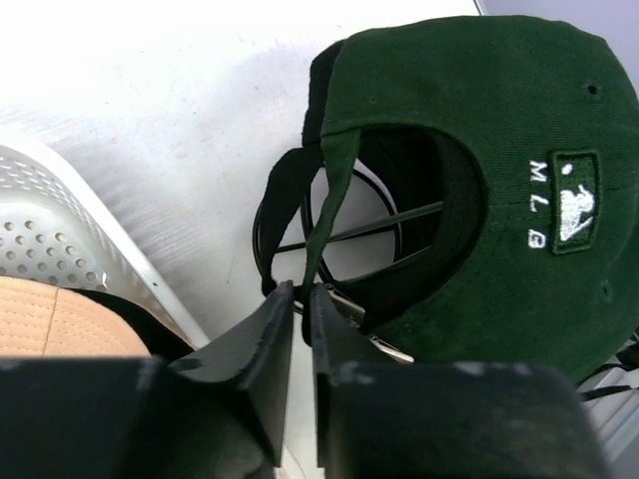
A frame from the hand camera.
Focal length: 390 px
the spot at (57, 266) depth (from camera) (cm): 28.0
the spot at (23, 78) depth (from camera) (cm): 28.6
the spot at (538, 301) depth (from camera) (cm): 12.8
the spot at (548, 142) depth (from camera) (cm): 11.8
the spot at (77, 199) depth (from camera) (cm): 21.8
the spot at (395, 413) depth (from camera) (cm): 3.1
